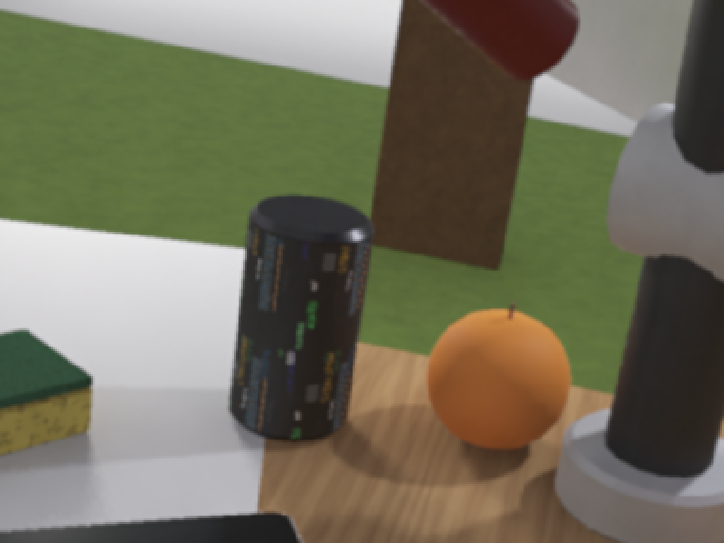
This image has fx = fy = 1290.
Operator: Could you work out the distance between the spot at (316, 411) and the can located at (299, 316) (cm)?
Robot: 5.8
Operator: Depth reading at the can located at (299, 316) (cm)?
Robot: 68.0
Operator: Depth order question: does the spot at (120, 274) come after the spot at (713, 407) going away from the camera?
Robot: yes
